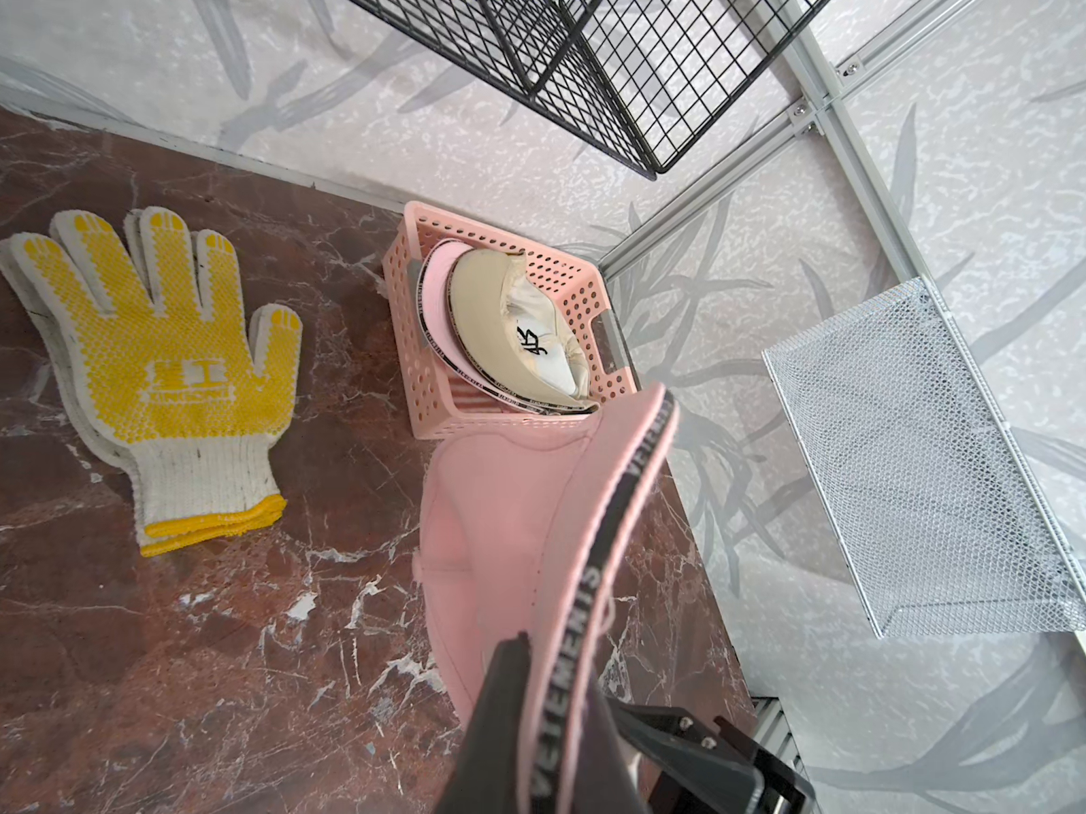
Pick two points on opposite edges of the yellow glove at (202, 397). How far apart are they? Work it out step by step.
Real size ≈ 21.1 cm
Opposite edges: (131, 247), (264, 526)
Size in pixels = sqrt((264 - 131)^2 + (526 - 247)^2) = 309 px
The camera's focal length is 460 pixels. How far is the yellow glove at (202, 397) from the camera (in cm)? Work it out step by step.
Depth = focal length * real size / size in pixels = 460 * 21.1 / 309 = 31.4 cm
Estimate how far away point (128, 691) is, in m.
0.261
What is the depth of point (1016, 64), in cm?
51.5
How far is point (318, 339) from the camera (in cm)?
41.4
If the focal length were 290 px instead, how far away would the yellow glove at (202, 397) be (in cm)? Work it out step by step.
Depth = focal length * real size / size in pixels = 290 * 21.1 / 309 = 19.8 cm
